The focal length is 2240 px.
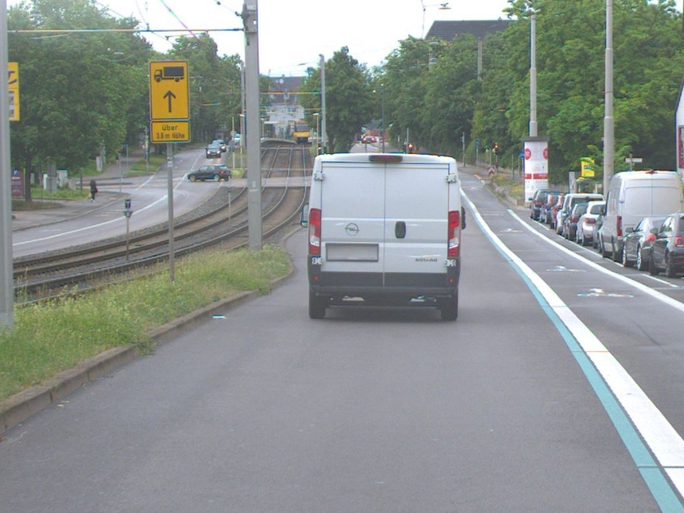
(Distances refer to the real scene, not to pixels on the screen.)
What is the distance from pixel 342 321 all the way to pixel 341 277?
57 cm

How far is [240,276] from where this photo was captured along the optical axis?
121 feet

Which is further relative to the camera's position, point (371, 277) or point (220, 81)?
point (220, 81)

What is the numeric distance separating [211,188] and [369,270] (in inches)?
250

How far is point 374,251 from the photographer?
28.9 m

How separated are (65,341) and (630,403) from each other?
17.3ft

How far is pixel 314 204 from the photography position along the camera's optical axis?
2870 centimetres

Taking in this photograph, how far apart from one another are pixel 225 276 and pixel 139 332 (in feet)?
44.9

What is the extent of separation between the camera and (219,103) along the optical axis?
3461 cm

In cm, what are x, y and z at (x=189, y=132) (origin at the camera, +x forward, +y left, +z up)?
(3464, 234, 189)

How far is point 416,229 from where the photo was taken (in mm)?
28893

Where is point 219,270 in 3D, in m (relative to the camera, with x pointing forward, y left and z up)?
(36.70, 2.00, -0.24)

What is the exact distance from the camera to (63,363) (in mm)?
18230

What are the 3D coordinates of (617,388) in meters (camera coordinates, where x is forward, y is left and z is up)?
(18.83, -2.32, -1.10)

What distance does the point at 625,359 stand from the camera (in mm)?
22417

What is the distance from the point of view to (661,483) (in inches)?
492

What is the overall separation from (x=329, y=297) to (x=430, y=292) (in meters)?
1.49

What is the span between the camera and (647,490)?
12189 millimetres

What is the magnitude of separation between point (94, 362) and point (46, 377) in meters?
1.91
